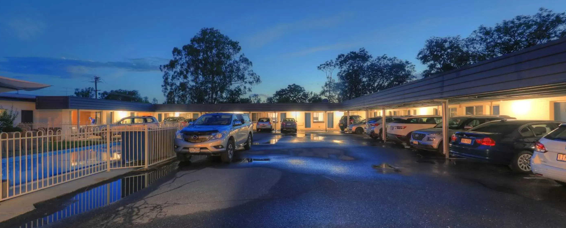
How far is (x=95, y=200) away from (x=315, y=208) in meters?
4.13

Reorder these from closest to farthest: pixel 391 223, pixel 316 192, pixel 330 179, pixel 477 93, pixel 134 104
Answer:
pixel 391 223
pixel 316 192
pixel 330 179
pixel 477 93
pixel 134 104

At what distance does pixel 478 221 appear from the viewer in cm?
403

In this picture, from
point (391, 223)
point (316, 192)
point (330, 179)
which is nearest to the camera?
point (391, 223)

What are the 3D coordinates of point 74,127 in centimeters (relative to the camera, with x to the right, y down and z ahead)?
(-1369, 87, 1860)

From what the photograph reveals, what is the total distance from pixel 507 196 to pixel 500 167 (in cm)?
362

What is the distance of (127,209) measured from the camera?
4724 millimetres

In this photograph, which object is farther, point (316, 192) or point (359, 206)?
point (316, 192)

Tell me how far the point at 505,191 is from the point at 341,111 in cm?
2724

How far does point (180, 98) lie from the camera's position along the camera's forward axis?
47.0m

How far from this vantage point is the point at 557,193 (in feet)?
17.5

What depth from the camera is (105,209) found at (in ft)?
15.5

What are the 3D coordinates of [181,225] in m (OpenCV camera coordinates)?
(-1.43, 1.57, 3.98)

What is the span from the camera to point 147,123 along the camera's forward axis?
46.3 feet

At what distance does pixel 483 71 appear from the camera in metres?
8.42

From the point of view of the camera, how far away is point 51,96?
23118 millimetres

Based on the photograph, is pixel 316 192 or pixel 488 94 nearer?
pixel 316 192

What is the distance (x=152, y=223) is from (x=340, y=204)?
2971mm

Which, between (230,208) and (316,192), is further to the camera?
(316,192)

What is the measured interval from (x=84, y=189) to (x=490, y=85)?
10788 mm

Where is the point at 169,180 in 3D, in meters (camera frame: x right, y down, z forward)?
(-2.73, 1.60, 6.79)

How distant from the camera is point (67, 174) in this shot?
23.8ft

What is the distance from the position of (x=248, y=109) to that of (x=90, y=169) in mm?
25469
